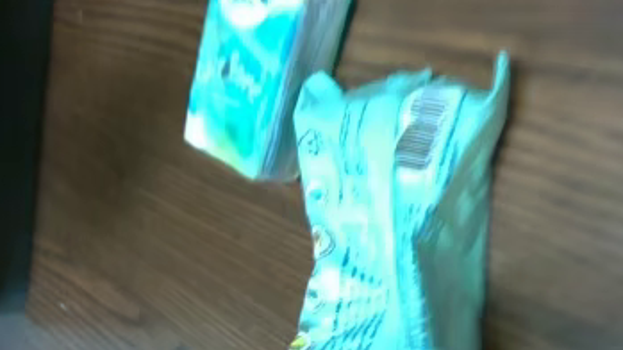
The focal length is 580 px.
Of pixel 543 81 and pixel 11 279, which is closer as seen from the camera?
pixel 543 81

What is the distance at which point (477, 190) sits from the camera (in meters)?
0.168

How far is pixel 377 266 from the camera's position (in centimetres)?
17.7

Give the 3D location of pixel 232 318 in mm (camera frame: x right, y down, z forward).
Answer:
(-35, 66, 264)

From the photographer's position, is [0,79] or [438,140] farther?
[0,79]

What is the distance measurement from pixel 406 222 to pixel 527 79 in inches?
2.23

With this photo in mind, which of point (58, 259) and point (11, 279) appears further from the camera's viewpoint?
point (11, 279)

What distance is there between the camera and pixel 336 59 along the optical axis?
221 mm

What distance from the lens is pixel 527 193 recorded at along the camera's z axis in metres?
0.168

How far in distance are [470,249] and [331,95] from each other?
0.072m

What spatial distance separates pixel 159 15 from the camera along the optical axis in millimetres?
303

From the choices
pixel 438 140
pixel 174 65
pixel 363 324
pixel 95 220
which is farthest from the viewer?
pixel 95 220

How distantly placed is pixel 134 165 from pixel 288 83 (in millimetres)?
149

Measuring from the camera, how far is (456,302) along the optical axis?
0.160 metres

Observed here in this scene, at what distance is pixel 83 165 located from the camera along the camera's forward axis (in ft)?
1.188

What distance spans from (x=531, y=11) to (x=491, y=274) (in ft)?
0.263

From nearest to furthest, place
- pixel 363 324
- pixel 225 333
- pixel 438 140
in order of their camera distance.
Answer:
pixel 438 140
pixel 363 324
pixel 225 333

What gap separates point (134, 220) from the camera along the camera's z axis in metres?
0.322

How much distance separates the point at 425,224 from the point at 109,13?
25.2 cm

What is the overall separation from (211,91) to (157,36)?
96 mm

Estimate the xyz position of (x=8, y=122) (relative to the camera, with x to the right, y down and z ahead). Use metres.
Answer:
(-0.189, -0.032, 0.382)

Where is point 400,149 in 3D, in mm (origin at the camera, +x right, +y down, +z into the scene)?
(26, -7, 166)

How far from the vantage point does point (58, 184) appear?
15.17 inches
